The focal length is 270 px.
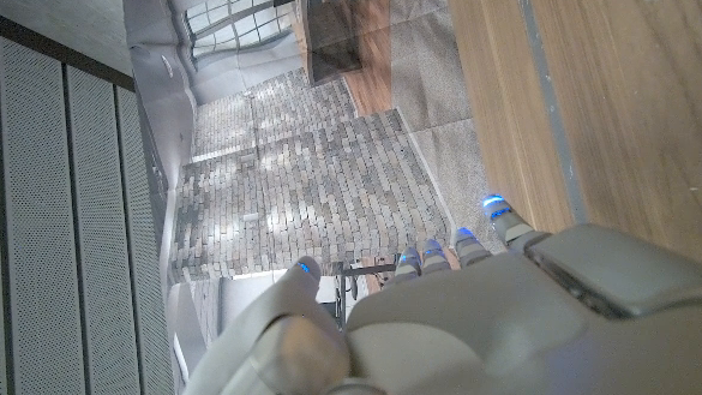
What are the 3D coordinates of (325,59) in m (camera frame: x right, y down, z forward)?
(-0.054, -0.279, 0.598)

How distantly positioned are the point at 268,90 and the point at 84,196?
3.831ft

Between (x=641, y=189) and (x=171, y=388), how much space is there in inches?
73.62

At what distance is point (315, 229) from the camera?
0.600 metres

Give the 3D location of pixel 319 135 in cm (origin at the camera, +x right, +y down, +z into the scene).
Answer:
(-6.8, -12.7, 60.0)

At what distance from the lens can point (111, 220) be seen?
4.283 ft

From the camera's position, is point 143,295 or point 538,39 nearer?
point 538,39

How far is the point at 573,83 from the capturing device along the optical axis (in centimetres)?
18.4

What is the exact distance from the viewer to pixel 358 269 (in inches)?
22.30

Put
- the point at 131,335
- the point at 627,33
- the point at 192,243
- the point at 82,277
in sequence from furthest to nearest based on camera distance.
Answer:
the point at 131,335 → the point at 82,277 → the point at 192,243 → the point at 627,33

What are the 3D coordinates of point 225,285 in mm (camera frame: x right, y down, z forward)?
(-306, 198, 662)

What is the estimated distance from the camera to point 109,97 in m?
1.410

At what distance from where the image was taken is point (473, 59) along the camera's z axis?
0.419m

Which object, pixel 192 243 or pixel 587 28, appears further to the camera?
pixel 192 243

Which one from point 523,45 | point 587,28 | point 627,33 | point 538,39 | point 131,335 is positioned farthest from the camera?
point 131,335

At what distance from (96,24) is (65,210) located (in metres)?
0.730

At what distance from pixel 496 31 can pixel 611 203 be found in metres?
0.227

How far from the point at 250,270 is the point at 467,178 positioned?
52.2 centimetres

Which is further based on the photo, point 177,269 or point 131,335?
point 131,335

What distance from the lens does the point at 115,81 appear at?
1444mm

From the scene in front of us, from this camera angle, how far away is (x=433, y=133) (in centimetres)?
52.4

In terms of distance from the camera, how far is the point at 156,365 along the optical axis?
4.424 ft

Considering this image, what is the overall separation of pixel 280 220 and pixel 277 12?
44.9 cm
